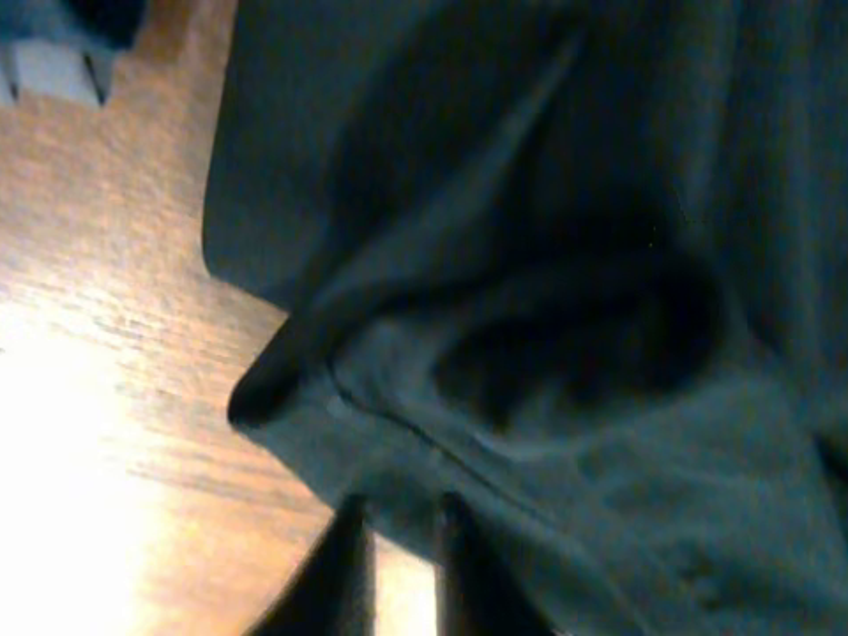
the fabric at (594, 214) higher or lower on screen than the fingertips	higher
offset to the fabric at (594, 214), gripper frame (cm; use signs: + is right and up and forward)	(4.5, 3.5, 6.3)
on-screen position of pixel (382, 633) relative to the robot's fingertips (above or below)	below
